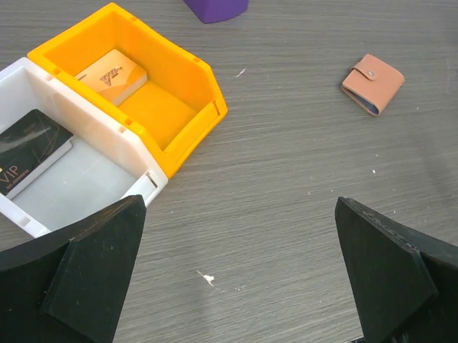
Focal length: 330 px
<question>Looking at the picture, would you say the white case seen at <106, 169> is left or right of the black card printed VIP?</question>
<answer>right</answer>
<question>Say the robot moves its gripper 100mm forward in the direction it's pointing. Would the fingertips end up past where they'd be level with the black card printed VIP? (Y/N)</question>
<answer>N</answer>
